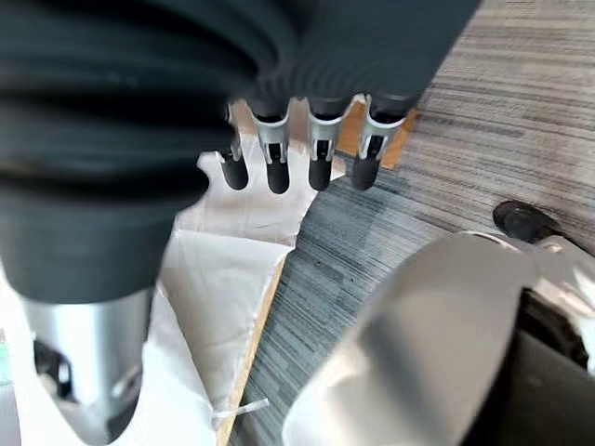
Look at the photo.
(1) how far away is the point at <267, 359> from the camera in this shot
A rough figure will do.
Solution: 101 cm
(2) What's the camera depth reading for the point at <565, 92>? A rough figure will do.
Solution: 51 cm
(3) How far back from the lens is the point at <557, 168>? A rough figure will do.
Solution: 53 cm
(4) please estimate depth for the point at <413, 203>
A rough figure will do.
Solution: 68 cm
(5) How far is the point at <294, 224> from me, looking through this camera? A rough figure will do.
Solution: 60 cm
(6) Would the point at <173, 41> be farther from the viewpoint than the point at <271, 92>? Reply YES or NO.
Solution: NO
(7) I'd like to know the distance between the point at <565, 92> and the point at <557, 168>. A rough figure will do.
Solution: 13 cm
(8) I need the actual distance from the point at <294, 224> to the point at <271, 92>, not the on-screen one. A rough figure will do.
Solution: 53 cm
